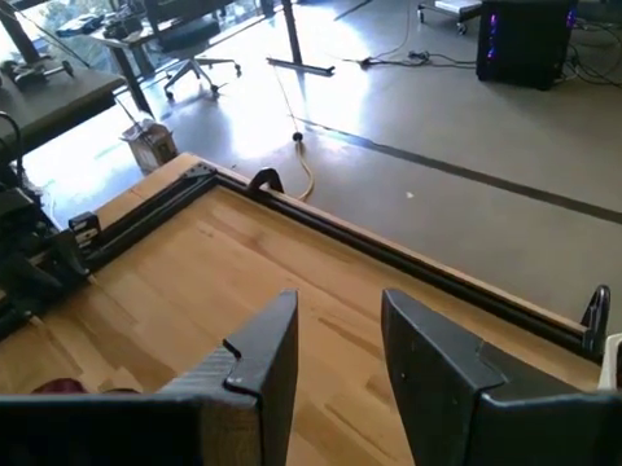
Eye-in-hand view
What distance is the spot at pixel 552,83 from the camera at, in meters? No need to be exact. about 2.63 m
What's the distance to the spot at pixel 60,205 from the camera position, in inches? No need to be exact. about 94 in
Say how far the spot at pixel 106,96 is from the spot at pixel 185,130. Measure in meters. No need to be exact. about 2.01 m
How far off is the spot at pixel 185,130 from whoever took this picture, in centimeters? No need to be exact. about 300 cm
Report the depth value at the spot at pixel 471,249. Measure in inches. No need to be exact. about 71 in
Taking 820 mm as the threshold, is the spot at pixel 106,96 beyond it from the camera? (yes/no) yes
